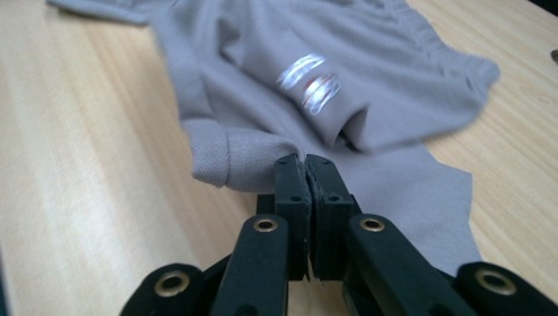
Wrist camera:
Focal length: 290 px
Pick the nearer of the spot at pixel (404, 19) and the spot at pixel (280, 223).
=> the spot at pixel (280, 223)
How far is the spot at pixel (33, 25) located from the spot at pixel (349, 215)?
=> roughly 12.3 inches
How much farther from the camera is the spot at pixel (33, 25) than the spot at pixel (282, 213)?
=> roughly 6.6 inches
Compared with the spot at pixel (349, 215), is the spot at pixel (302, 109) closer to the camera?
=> no
